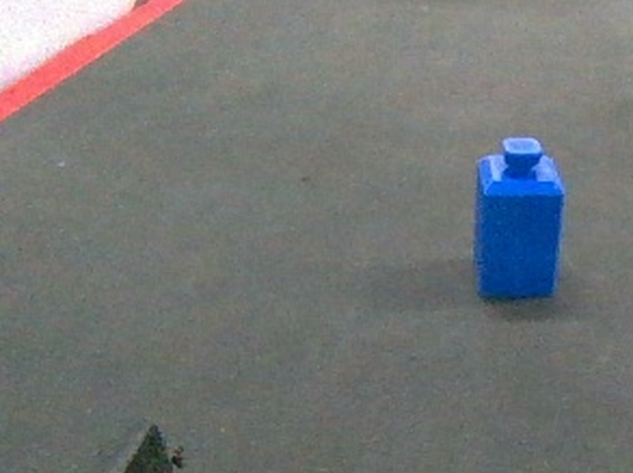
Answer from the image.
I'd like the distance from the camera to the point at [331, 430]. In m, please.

0.424 m.

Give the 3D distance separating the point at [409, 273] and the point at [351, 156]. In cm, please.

18.6 cm.

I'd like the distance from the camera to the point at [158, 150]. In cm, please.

72.4 cm.

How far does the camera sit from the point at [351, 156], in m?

0.701 m.

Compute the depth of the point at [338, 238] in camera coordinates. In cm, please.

58.4 cm.

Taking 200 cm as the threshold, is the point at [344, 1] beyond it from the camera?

Nope.

